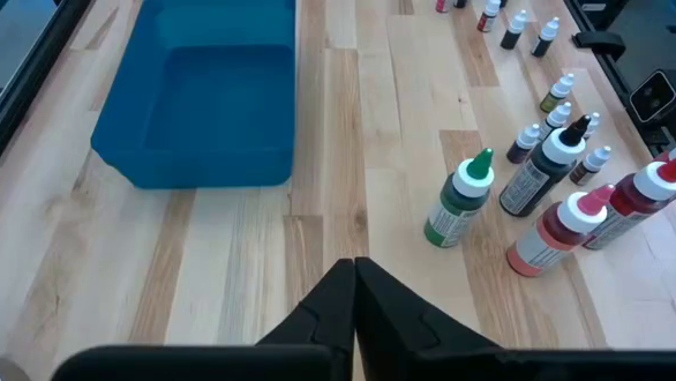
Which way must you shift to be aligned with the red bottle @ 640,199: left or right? Right.
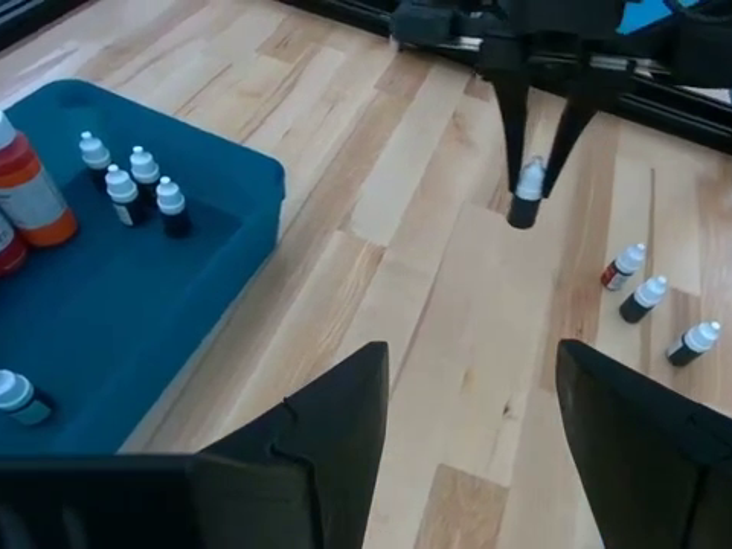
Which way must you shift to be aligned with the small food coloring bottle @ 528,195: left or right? Right.
